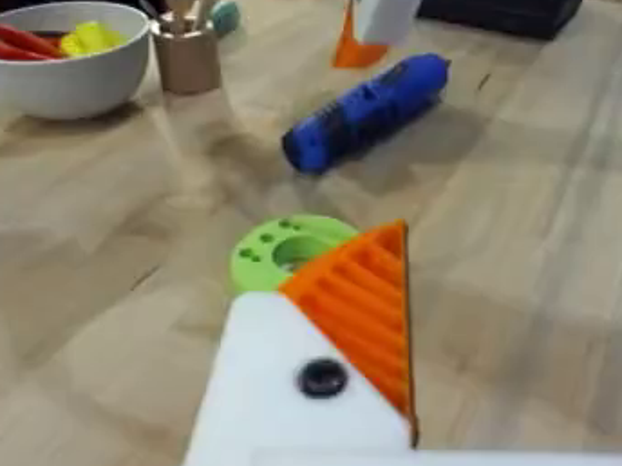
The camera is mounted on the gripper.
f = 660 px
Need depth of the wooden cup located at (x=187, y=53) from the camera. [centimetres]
Maybe 63.8 centimetres.
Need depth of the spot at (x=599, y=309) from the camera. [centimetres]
Maybe 39.1 centimetres.
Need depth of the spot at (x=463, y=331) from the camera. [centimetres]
Maybe 38.6 centimetres.
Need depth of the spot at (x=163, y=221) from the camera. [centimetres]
Maybe 49.4 centimetres.
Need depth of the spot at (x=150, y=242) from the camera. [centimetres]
Maybe 47.5 centimetres.
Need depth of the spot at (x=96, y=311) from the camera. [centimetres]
Maybe 42.3 centimetres.
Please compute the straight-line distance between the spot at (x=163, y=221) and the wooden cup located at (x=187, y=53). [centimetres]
Around 21.5 centimetres, point to point.
